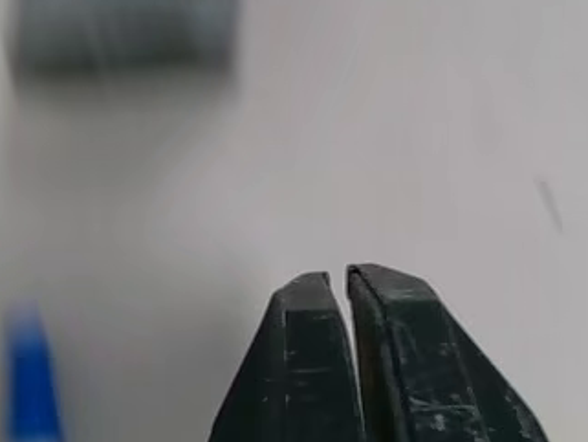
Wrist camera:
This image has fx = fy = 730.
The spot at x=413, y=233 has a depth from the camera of 6.3 in.
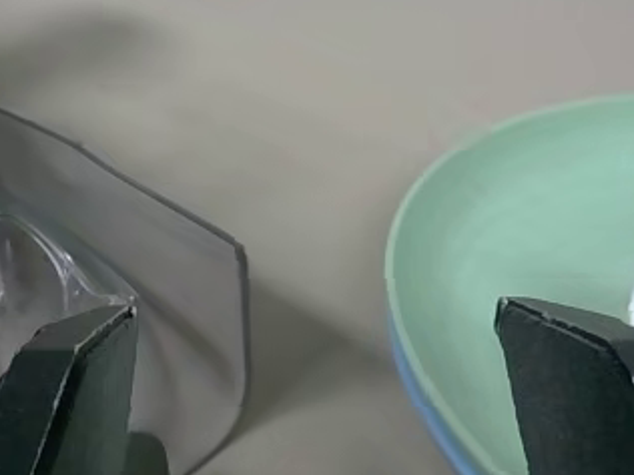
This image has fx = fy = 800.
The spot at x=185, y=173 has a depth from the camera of 10.8 in.
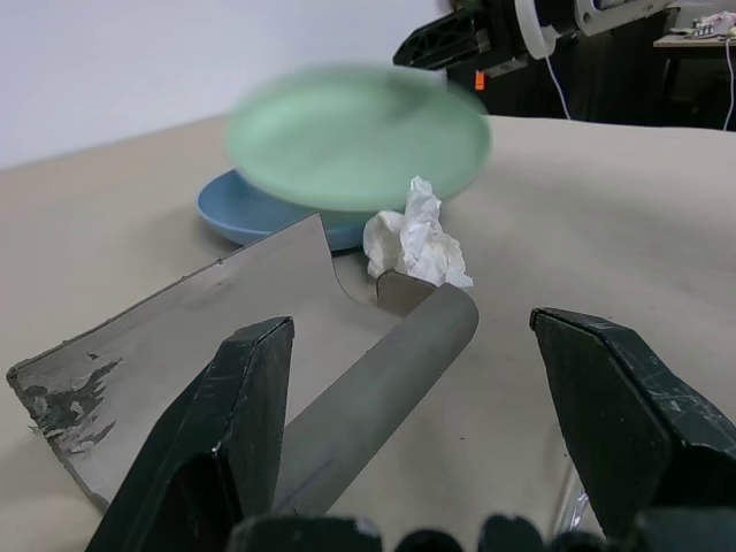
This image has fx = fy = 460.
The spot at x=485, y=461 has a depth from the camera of 6.2 in.
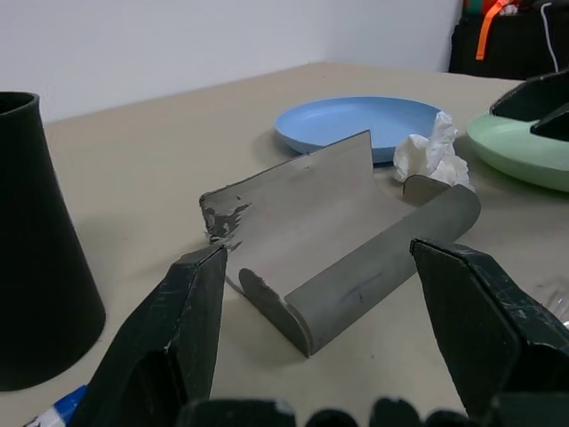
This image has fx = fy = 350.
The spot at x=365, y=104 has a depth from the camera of 18.6 in.
